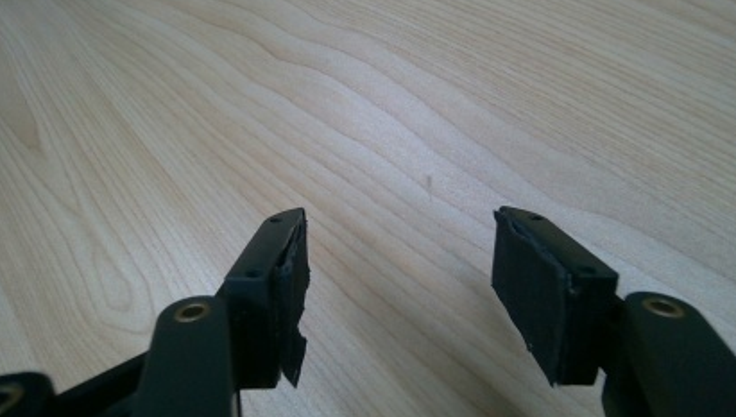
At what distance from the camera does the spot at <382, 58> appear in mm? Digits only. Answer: 164
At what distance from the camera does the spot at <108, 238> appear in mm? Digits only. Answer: 150
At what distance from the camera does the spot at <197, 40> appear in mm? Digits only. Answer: 191
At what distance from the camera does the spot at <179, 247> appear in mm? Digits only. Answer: 142
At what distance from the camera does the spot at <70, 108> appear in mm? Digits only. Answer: 186
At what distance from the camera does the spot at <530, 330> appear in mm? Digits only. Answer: 80
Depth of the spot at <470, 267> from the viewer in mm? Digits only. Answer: 121
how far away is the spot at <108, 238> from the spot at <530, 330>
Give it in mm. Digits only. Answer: 152
